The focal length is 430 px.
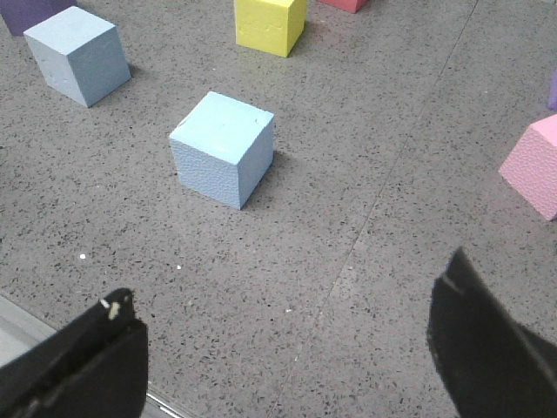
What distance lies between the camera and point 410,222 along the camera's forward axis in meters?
0.356

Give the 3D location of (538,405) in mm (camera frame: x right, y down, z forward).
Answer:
(43, 34, 70)

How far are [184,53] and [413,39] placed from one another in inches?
10.54

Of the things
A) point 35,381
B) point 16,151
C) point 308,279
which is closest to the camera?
point 35,381

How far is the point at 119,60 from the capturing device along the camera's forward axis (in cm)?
42.7

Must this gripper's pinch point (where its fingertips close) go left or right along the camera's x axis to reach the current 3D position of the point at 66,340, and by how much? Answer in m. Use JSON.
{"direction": "left", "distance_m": 0.045}

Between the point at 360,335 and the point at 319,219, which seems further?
the point at 319,219

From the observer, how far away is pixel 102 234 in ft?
1.115

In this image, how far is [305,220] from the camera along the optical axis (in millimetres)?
353

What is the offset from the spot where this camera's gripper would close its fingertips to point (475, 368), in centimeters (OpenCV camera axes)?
(3.9, 0.4, -2.5)

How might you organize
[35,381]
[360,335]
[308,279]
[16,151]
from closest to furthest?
1. [35,381]
2. [360,335]
3. [308,279]
4. [16,151]

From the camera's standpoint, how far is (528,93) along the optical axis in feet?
1.507

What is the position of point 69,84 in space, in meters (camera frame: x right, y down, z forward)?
(-0.196, -0.108, 0.411)

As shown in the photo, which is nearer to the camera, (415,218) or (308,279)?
(308,279)

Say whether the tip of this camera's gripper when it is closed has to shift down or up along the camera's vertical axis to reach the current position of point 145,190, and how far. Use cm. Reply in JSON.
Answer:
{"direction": "up", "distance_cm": 3.9}

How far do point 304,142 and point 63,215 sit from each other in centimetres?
21.8

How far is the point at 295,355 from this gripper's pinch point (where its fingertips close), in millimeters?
188

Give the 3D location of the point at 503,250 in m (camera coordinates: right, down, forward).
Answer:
(0.181, 0.041, 0.343)

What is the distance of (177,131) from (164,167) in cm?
6.4

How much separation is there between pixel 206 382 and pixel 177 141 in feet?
0.560

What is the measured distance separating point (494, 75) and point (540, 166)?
0.171 m

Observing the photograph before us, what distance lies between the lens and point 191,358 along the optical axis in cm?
28.6

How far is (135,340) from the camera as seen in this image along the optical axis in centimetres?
10.9

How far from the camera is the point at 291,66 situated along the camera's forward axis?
0.473 meters

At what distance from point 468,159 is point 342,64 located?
174 mm

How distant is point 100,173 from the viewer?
37.6 centimetres
